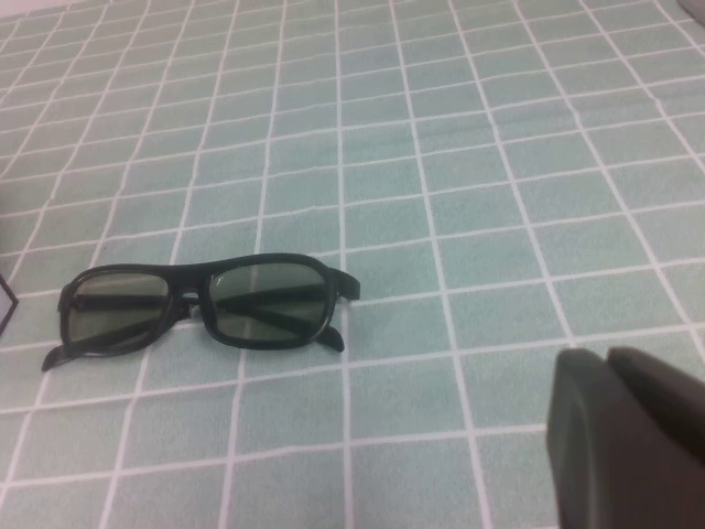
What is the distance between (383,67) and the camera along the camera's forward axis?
518 millimetres

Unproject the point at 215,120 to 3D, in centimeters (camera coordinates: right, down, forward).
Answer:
(-10.0, -11.7, 49.8)

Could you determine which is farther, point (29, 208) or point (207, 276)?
point (29, 208)

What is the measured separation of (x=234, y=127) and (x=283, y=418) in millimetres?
267

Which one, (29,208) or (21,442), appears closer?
(21,442)

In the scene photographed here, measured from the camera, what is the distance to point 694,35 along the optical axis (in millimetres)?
474

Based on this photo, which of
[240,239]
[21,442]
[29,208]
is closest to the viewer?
[21,442]

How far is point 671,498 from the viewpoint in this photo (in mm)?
71

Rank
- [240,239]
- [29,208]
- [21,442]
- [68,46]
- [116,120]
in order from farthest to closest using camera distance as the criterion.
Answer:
[68,46] → [116,120] → [29,208] → [240,239] → [21,442]

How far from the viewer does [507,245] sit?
1.130 feet

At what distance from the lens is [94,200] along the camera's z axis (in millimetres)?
444

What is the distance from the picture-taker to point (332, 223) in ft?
1.258

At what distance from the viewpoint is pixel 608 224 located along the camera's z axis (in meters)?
0.344

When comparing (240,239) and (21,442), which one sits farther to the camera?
(240,239)

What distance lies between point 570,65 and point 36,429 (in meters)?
0.403

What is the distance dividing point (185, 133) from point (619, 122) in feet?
0.970

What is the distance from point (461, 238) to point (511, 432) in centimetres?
12.3

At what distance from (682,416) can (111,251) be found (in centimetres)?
35.9

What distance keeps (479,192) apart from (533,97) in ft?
0.359

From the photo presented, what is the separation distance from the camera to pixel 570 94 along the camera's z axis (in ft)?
1.456

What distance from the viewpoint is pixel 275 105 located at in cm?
50.1

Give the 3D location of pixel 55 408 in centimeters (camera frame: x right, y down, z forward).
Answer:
(-13.7, 6.0, 31.3)

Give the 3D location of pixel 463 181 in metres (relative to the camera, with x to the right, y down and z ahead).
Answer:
(0.066, -0.057, 0.392)
